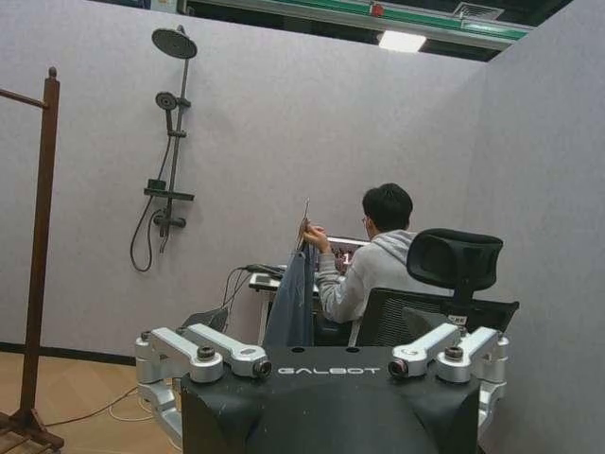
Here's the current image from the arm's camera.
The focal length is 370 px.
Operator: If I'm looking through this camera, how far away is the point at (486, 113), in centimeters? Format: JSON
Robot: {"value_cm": 221.0}
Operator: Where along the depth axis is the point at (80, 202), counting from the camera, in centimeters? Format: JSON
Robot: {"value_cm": 224.8}
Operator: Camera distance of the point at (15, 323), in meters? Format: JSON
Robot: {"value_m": 2.285}
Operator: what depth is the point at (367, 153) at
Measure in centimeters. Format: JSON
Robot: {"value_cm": 229.1}
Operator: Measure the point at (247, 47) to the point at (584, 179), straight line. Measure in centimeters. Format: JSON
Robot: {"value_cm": 186.0}
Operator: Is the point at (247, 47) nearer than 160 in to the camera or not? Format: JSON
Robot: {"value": true}
